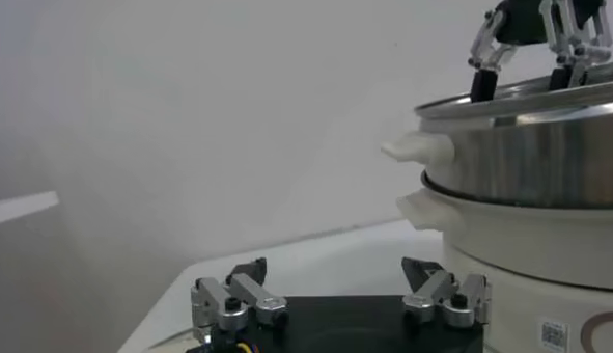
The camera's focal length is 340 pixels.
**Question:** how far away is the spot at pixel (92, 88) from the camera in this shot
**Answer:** Approximately 61.3 cm.

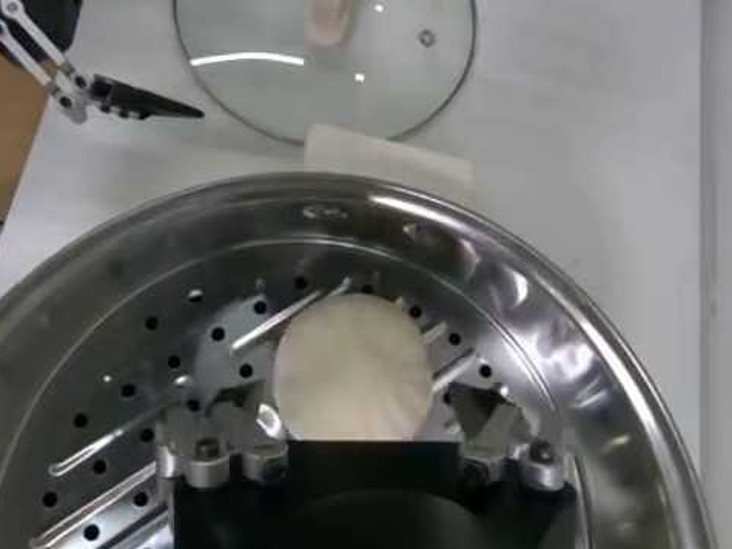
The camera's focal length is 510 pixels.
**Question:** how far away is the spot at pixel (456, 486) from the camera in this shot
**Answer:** Approximately 14.6 cm.

